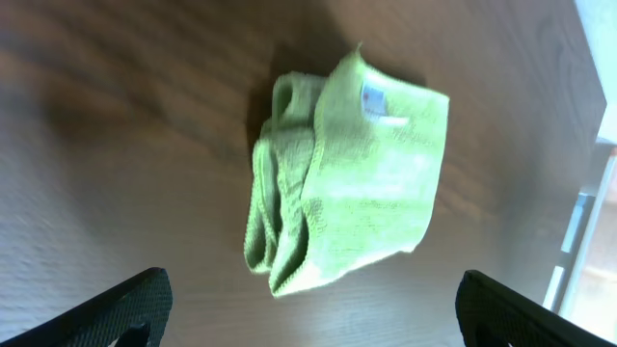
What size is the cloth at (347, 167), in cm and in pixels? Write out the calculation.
Physical size ≈ 12.6 cm
Opposite edges: (337, 278), (358, 52)
Size in pixels = √((358 − 337)² + (278 − 52)²) = 227 px
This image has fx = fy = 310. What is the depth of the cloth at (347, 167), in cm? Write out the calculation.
Distance from the camera = focal length × physical size / size in pixels = 310 × 12.6 / 227 = 17.2 cm
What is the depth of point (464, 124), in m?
0.327
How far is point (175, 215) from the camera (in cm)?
15.7
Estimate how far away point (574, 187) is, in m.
0.753
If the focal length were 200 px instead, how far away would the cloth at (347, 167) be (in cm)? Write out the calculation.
Distance from the camera = focal length × physical size / size in pixels = 200 × 12.6 / 227 = 11.1 cm
